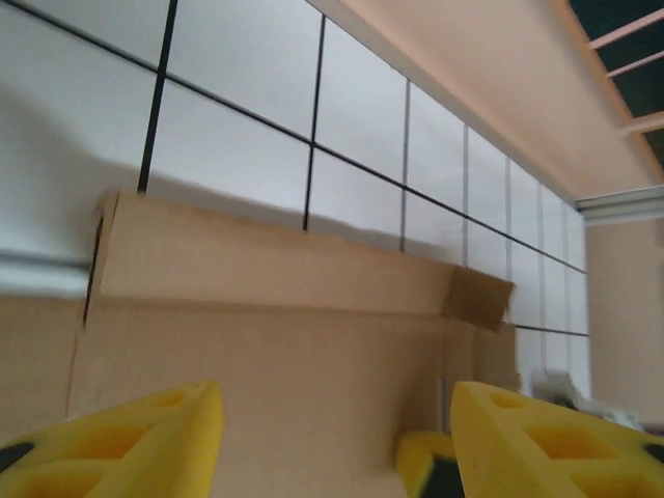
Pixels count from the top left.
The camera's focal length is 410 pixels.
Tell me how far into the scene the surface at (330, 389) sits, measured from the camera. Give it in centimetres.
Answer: around 26.0 cm
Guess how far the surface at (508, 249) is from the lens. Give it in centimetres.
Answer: around 46.5 cm
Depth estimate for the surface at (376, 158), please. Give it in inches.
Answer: around 12.3 in
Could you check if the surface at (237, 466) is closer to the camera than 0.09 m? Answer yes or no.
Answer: no
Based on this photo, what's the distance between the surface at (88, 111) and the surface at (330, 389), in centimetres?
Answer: around 20.0 cm
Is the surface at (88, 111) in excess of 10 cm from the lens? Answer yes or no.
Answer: yes
